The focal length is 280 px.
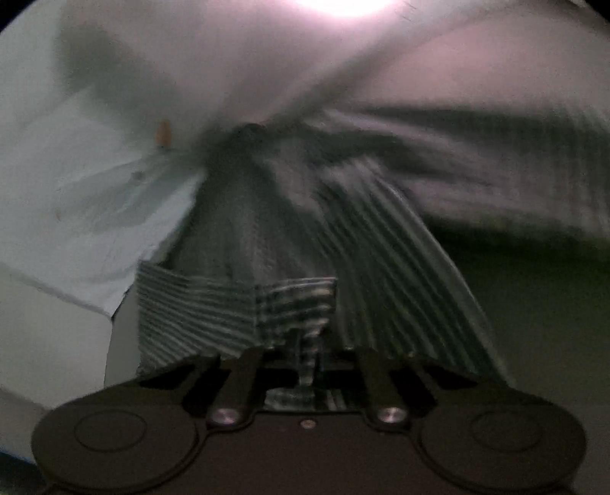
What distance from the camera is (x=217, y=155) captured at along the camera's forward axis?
50.2cm

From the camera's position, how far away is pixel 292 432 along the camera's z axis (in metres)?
0.05

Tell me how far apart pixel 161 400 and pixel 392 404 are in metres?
0.06

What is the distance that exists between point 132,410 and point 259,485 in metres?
0.04

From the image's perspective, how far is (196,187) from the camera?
554 millimetres

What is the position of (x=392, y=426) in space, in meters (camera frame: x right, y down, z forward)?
(0.018, 0.035, 0.052)

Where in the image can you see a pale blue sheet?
(76, 213)

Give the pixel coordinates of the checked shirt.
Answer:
(236, 304)

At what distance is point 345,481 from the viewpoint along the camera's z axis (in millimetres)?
38

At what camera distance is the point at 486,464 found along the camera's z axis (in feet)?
0.11

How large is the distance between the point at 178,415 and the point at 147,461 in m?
0.02

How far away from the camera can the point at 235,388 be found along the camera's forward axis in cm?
6.8

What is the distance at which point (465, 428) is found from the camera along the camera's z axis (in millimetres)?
47

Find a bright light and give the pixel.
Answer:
[342,5]

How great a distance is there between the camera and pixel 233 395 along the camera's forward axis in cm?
6.4

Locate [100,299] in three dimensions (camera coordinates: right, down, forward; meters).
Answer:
(-0.699, 0.122, 0.749)
